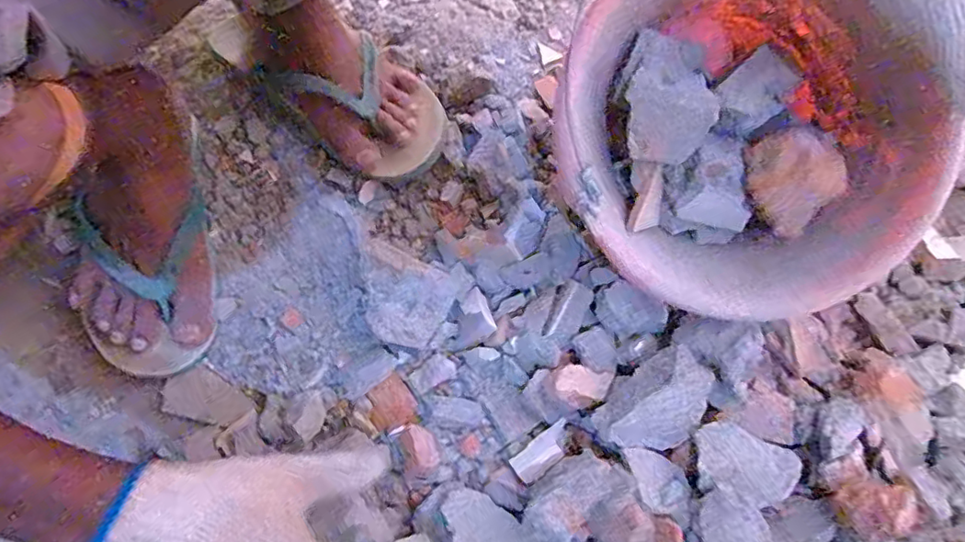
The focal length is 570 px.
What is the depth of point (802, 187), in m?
0.38
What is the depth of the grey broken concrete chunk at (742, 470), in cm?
39.9
